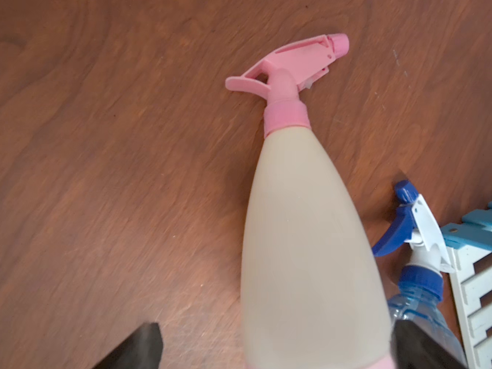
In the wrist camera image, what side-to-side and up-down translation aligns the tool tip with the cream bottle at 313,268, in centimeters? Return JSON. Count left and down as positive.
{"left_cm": -1.6, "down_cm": -0.5}
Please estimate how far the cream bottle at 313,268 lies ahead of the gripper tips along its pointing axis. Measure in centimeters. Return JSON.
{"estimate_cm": 2.5}
